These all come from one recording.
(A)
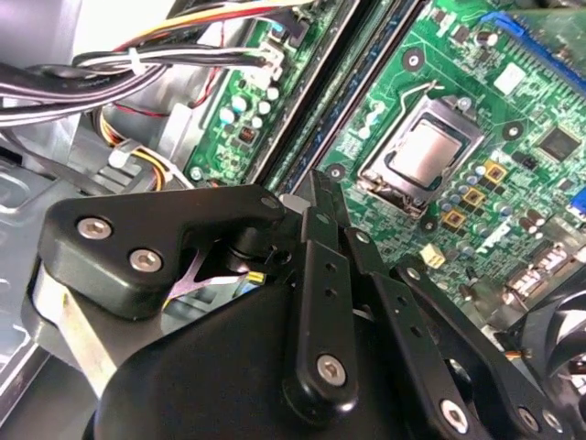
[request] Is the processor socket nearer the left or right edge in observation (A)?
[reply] right
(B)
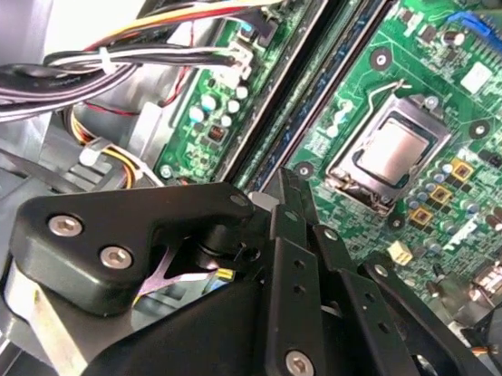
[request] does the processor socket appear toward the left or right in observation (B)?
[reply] right
